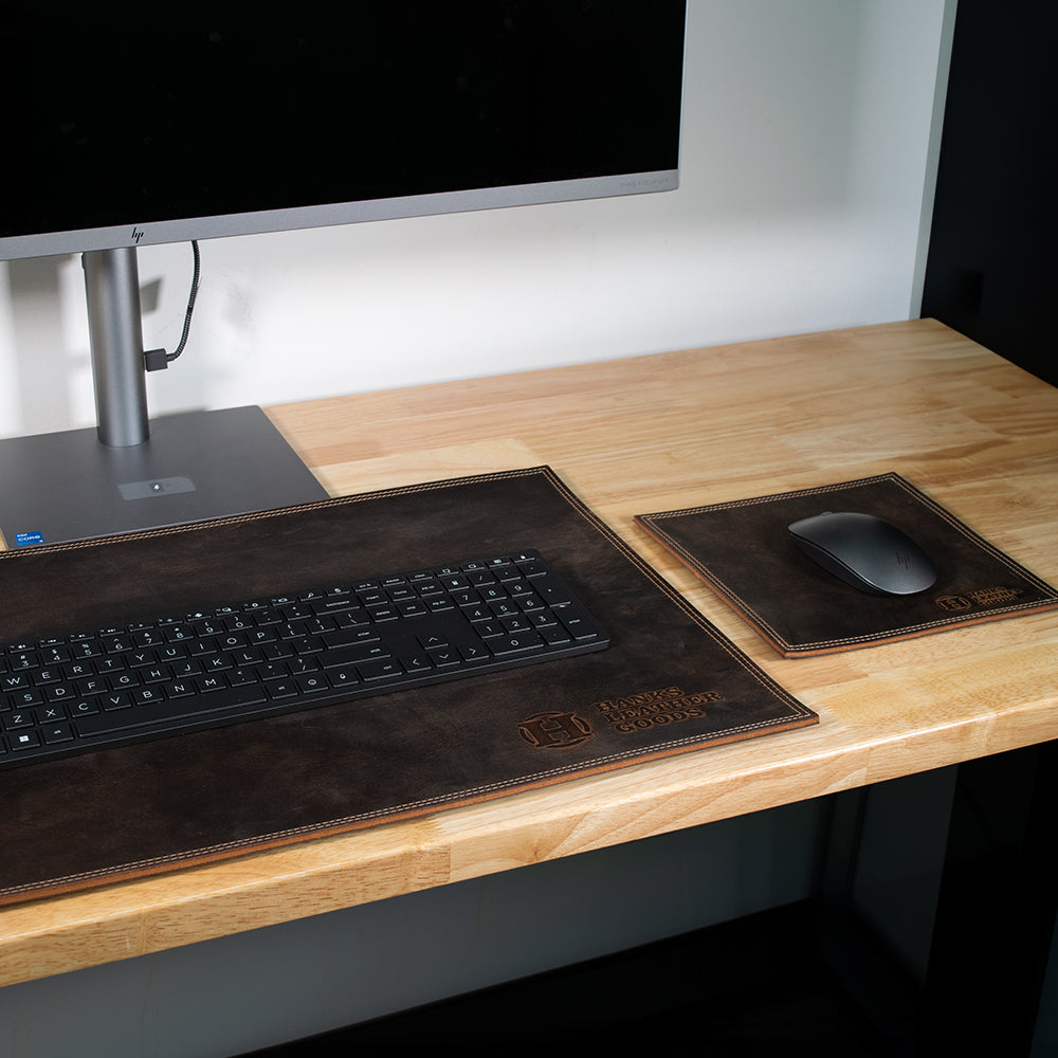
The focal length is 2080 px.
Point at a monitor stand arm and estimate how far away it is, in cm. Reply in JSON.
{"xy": [116, 346], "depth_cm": 150.2}
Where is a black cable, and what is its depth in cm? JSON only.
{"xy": [161, 354], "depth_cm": 155.5}
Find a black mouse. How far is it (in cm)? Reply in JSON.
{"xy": [864, 552], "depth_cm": 138.4}
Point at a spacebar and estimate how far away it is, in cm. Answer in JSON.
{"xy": [171, 710], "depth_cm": 122.9}
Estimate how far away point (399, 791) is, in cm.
119.2
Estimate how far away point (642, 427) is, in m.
1.632
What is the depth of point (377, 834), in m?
1.175
